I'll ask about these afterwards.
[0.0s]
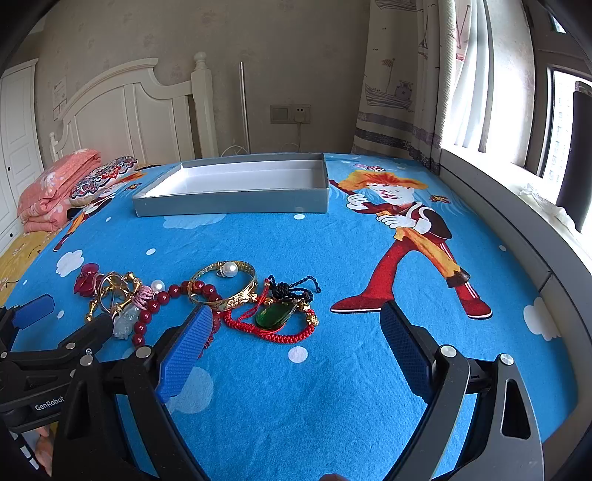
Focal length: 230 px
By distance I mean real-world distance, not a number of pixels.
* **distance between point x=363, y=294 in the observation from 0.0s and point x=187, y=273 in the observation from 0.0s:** 16.3cm
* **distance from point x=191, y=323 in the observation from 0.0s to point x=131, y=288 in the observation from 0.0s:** 15.1cm
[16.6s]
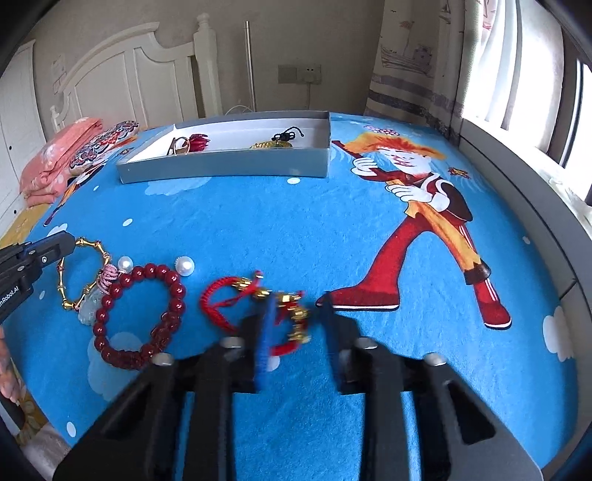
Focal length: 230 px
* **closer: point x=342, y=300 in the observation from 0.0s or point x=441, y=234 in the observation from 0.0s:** Point x=342, y=300 in the observation from 0.0s
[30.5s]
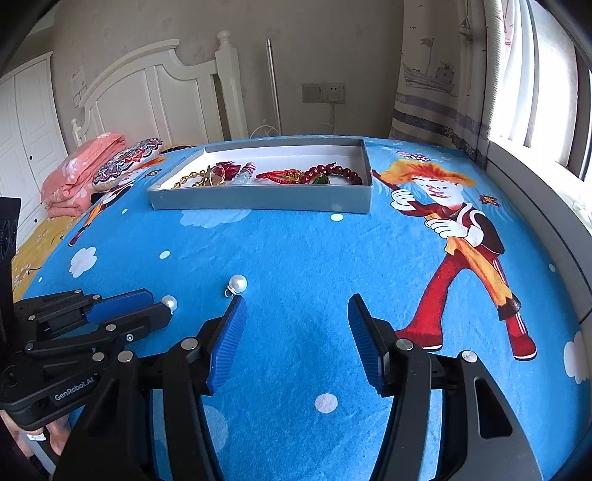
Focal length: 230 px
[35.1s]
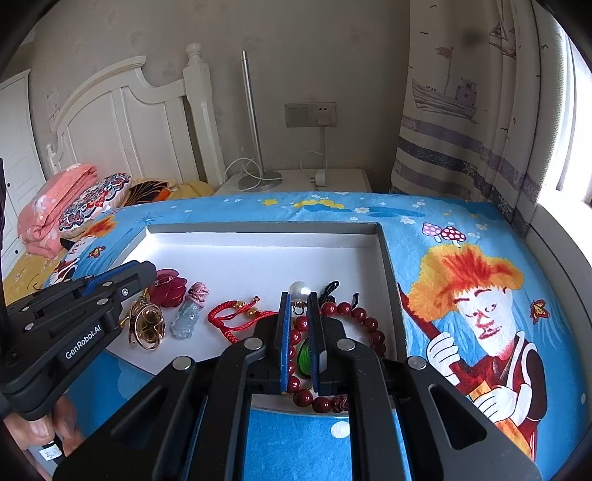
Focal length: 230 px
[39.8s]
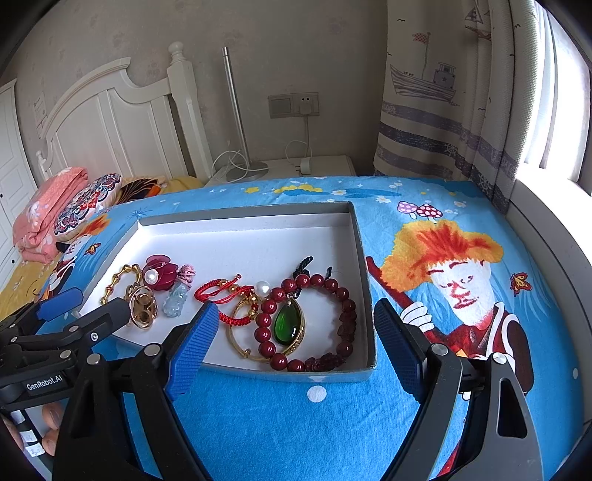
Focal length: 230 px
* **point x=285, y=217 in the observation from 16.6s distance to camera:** 18.9cm
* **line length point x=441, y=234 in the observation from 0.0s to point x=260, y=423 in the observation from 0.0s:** 27.1cm
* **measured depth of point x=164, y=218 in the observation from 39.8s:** 27.0cm
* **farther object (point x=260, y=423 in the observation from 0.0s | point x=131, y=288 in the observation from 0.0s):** Point x=131, y=288 in the observation from 0.0s
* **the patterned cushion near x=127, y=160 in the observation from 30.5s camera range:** 67.7cm
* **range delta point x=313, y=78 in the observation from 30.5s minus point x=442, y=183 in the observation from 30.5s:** 47.8cm
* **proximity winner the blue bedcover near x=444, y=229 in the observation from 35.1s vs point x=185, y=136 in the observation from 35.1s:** The blue bedcover near x=444, y=229 in the observation from 35.1s
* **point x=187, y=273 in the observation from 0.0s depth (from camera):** 20.3cm
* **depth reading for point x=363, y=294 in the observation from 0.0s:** 17.9cm
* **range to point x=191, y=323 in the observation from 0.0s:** 9.0cm
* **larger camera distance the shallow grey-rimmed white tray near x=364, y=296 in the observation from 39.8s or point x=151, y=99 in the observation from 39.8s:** Point x=151, y=99 in the observation from 39.8s
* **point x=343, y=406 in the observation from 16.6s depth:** 9.2cm
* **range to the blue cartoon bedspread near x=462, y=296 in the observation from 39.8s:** 16.5cm
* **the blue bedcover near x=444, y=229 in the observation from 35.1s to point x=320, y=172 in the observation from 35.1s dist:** 48.1cm
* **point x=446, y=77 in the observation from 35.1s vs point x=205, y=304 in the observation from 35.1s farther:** Point x=446, y=77 in the observation from 35.1s
